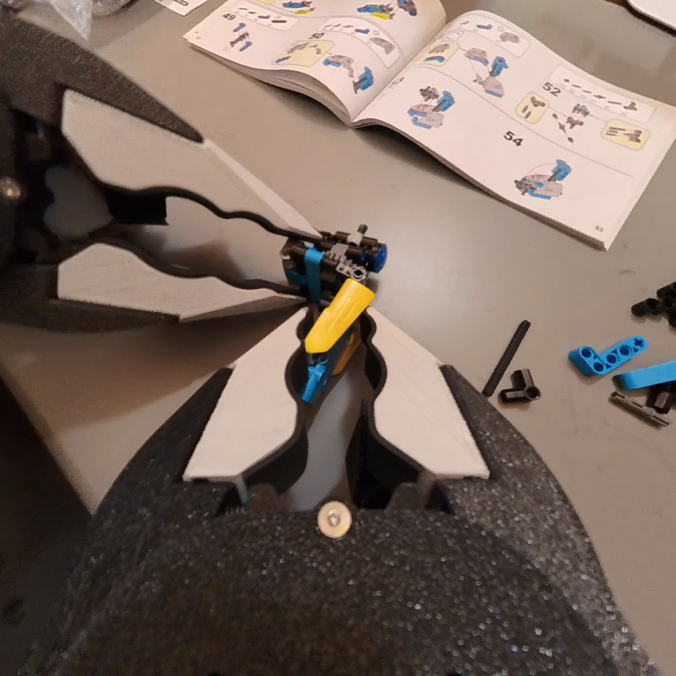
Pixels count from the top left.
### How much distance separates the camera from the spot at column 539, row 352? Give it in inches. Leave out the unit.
5.9

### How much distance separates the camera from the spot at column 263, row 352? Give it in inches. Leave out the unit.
3.9

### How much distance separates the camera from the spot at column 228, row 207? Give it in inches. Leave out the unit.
4.7

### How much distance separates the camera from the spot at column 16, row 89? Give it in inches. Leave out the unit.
3.4

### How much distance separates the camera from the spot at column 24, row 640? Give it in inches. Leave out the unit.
4.4

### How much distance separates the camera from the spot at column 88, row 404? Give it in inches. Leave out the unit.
6.2

